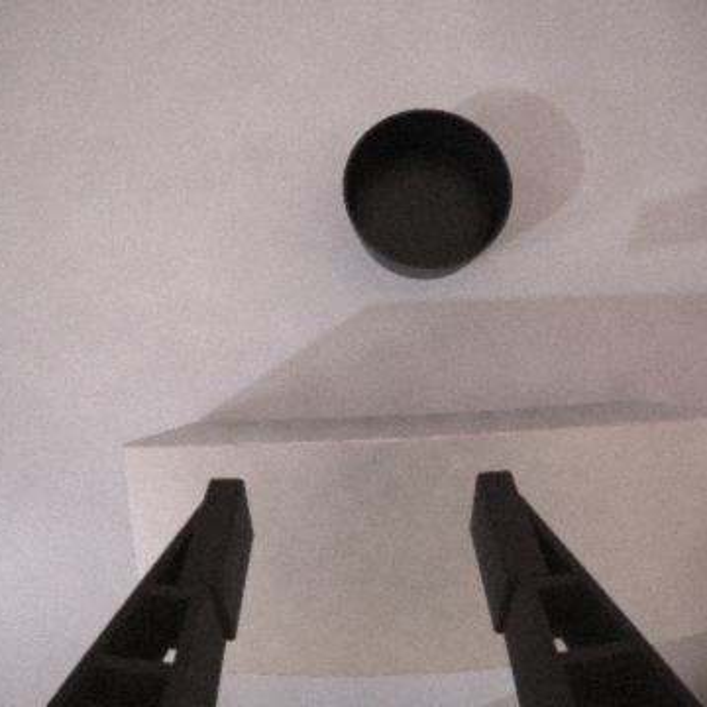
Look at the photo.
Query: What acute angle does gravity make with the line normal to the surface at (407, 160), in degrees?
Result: 1
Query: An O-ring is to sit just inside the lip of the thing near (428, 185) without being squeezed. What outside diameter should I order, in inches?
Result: 2.2
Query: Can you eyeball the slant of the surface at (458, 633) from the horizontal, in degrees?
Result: 0
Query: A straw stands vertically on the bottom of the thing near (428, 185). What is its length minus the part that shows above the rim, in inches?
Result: 1.2
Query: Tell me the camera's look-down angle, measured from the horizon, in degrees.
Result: 86
